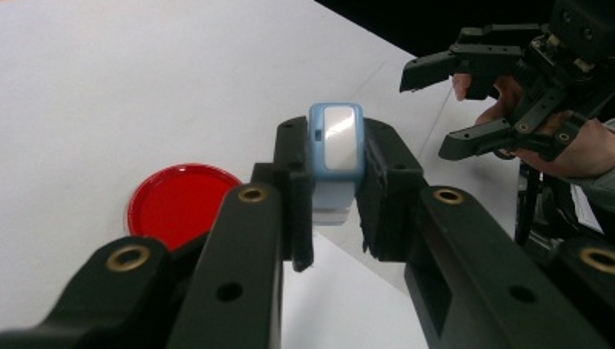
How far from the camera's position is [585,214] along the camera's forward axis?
0.750 metres

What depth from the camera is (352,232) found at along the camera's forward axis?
0.249 metres

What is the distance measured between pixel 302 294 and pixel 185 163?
0.115 m

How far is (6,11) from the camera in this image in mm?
289

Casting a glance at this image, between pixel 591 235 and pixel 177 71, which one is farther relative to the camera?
pixel 591 235

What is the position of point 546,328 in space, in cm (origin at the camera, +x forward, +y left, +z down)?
(4.6, -3.3, 2.1)

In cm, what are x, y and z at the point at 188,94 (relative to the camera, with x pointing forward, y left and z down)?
(29.2, 10.4, -7.0)

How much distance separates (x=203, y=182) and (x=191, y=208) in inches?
0.86

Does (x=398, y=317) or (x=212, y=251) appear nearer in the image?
(x=212, y=251)

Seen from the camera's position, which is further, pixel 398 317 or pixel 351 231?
pixel 351 231

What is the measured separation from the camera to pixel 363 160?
10.1cm

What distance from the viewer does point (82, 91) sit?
259 millimetres

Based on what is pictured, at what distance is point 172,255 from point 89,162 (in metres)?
0.189

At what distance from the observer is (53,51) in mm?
276

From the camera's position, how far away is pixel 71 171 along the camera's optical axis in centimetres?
21.4

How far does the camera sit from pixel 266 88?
1.085 ft

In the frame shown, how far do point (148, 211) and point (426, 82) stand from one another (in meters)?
0.214
